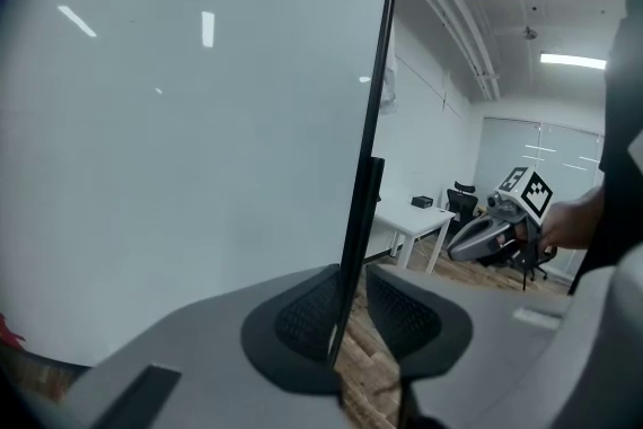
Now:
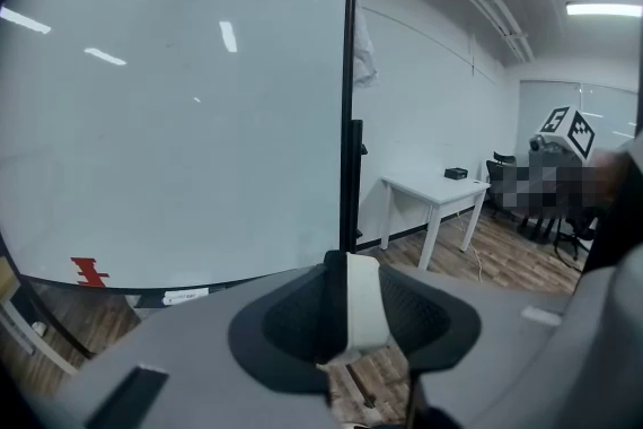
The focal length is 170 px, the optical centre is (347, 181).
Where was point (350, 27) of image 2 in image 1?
[385, 34]
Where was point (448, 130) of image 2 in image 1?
[416, 159]
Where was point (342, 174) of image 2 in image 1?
[349, 229]
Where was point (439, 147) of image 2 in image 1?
[407, 175]
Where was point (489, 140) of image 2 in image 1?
[450, 170]
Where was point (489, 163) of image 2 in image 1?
[449, 191]
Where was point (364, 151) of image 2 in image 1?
[378, 199]
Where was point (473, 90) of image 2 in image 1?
[441, 123]
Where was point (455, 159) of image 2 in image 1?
[420, 187]
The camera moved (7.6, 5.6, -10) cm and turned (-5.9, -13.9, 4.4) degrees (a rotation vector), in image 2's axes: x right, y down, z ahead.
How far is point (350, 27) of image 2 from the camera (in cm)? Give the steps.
Match in image 1: (385, 34)
Lens distortion: too large to triangulate
Depth by eye ≈ 25.7 cm
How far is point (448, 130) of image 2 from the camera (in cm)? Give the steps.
Match in image 1: (416, 159)
Lens distortion: too large to triangulate
Depth by eye ≈ 177.2 cm
